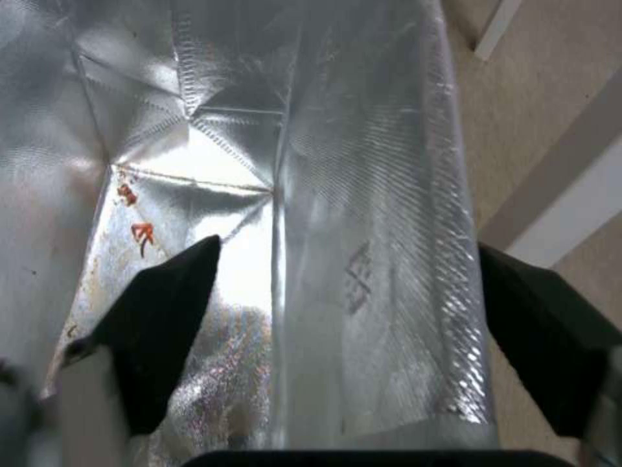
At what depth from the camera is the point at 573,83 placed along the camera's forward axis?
2.175 ft

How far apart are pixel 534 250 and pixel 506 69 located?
0.562 metres

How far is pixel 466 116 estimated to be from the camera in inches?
20.97

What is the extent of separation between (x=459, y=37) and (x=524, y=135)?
0.218m

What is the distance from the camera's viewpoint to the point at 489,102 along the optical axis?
56.4 centimetres

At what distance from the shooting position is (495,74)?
61.1cm

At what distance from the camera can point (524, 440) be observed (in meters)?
0.314

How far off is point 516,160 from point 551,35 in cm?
42.6

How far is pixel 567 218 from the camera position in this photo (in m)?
0.179

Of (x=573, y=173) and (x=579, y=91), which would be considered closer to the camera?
(x=573, y=173)

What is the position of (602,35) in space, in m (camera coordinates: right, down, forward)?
(0.743, -0.389, 0.796)

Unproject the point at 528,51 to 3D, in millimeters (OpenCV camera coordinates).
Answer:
(474, -307, 681)

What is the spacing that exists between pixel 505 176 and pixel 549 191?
0.349 metres

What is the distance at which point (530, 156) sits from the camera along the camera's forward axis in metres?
0.520

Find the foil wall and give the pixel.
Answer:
[363, 215]

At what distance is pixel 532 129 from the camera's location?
55.6 cm
